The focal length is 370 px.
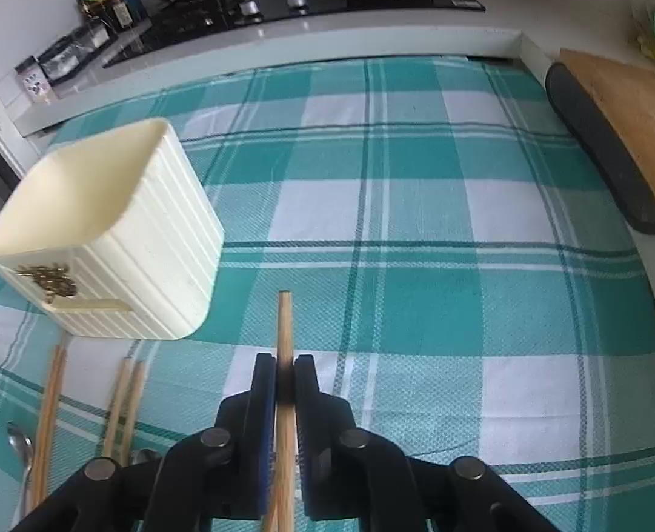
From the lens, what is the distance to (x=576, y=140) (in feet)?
1.14

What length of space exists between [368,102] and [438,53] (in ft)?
0.52

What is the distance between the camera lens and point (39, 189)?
243 mm

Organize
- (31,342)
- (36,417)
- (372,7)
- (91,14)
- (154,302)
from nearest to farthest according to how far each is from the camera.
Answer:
(154,302) → (36,417) → (31,342) → (372,7) → (91,14)

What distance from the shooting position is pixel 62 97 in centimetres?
54.9

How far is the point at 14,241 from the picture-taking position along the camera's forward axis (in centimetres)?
22.4

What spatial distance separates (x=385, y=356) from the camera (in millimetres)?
242

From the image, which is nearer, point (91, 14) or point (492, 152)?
point (492, 152)

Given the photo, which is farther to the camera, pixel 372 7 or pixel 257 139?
pixel 372 7

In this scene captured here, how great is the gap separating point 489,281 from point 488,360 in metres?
0.06

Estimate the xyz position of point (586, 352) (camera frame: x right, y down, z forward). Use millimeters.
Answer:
(190, 61, 216)

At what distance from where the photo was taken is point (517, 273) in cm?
26.3

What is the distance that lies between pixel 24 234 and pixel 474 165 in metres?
0.42

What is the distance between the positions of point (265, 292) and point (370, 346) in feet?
0.30

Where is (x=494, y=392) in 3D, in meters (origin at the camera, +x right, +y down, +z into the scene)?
(0.110, 0.081, 0.215)

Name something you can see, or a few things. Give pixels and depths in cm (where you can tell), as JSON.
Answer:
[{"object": "bin", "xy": [119, 234], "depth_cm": 17.2}, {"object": "chopstick", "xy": [285, 325]}]

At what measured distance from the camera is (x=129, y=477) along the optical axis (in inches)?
2.50

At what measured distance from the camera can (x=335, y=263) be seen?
11.52 inches
